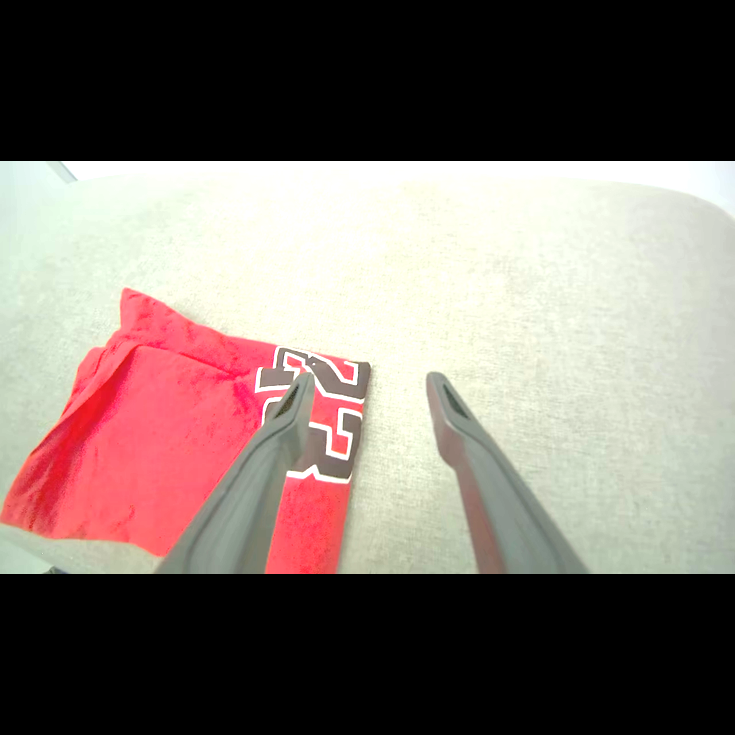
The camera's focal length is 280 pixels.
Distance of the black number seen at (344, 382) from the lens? 18.6 centimeters
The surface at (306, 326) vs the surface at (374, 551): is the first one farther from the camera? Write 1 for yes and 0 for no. 1
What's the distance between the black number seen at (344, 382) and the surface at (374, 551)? 10.4 centimeters
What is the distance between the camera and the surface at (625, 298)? 22.7 centimeters
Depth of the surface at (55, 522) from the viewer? 17.1 centimeters
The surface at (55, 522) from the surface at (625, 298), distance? 45.3 centimeters
